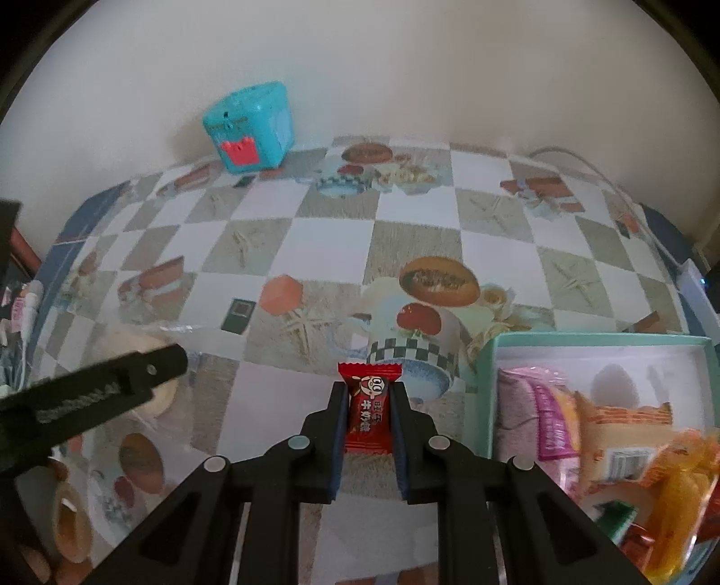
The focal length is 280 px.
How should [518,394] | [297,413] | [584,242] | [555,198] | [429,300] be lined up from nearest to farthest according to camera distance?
[518,394] < [297,413] < [429,300] < [584,242] < [555,198]

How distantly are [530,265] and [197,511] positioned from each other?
22.9 centimetres

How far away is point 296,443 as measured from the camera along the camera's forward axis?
0.242 feet

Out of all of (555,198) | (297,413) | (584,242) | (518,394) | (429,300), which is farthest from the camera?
(555,198)

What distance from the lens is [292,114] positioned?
0.854 ft

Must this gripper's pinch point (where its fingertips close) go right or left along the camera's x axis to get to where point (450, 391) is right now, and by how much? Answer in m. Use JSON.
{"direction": "right", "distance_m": 0.046}

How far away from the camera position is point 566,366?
13.7 cm

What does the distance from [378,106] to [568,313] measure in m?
0.282

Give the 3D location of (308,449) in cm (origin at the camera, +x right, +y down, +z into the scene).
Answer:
(-1.6, 3.8, 7.1)

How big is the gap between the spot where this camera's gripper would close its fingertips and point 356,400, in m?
0.020

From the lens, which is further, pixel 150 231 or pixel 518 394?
pixel 150 231

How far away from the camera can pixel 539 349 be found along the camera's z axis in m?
0.131

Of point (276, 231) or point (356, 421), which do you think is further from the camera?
point (276, 231)

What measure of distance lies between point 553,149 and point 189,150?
505 millimetres

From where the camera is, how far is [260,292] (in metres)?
0.179

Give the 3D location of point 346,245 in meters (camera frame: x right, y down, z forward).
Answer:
(-0.013, -0.051, 0.194)

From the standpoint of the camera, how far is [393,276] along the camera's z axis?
17.9 centimetres

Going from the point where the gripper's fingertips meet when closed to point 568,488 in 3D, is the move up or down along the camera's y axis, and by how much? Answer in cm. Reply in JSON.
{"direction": "down", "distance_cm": 3.5}

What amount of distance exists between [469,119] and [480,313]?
0.241m

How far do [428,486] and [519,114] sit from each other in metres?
0.355

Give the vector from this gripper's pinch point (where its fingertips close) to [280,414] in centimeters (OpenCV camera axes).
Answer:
(-4.7, 1.7, 1.1)

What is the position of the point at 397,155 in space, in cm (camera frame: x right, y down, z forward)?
(3.4, -16.8, 25.2)

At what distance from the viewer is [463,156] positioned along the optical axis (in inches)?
9.76

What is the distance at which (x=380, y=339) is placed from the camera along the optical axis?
15.9cm

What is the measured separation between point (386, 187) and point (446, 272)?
4.09 inches

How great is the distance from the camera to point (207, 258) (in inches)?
7.88

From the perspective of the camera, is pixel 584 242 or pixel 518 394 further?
pixel 584 242
